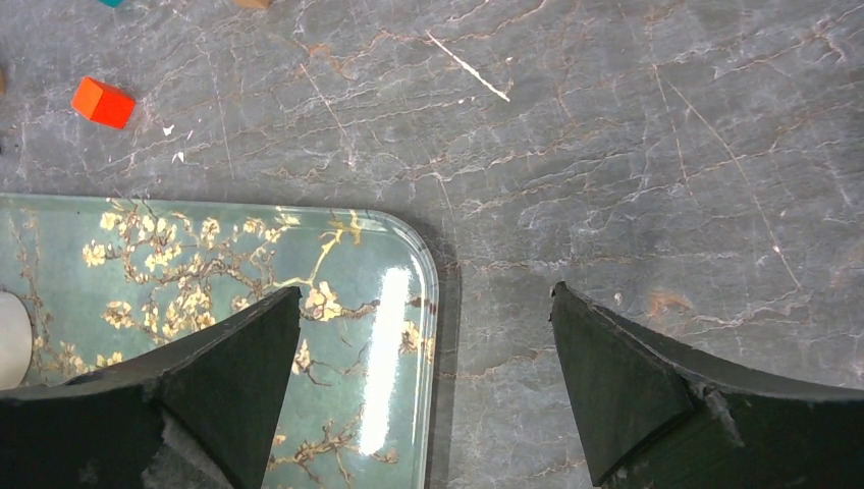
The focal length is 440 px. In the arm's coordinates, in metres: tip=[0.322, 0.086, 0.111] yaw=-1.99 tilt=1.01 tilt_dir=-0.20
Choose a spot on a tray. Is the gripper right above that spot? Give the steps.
Tray: pixel (130, 270)
Going straight down, the gripper lands at: (485, 290)
Gap right in the image ~ -0.268 m
Gap up in the image ~ 0.013 m
Image right, in the arm's axes = (cos(yaw), sin(yaw)) = (cos(-1.99), sin(-1.99)) = (-0.407, -0.913)
Image up, in the arm's axes = (-sin(yaw), cos(yaw)) = (0.913, -0.407)
Move = gap right * image right + gap up * image up = -0.268 * (-0.407, -0.913) + 0.013 * (0.913, -0.407) = (0.121, 0.239) m
Target = tip + move = (0.322, 0.086) + (0.121, 0.239) = (0.443, 0.325) m
Distance to move = sqrt(0.121**2 + 0.239**2) = 0.268 m
Lined up (within 0.02 m)? 0.268 >= 0.02, so no
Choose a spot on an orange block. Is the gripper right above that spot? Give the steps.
Orange block: pixel (103, 104)
Going straight down, the gripper lands at: (485, 290)
Gap right in the image ~ -0.280 m
Gap up in the image ~ 0.136 m
Image right, in the arm's axes = (cos(yaw), sin(yaw)) = (cos(-1.99), sin(-1.99)) = (-0.407, -0.913)
Image up, in the arm's axes = (-sin(yaw), cos(yaw)) = (0.913, -0.407)
Move = gap right * image right + gap up * image up = -0.280 * (-0.407, -0.913) + 0.136 * (0.913, -0.407) = (0.238, 0.200) m
Target = tip + move = (0.322, 0.086) + (0.238, 0.200) = (0.560, 0.286) m
Distance to move = sqrt(0.238**2 + 0.200**2) = 0.311 m
Lined up (within 0.02 m)? 0.311 >= 0.02, so no
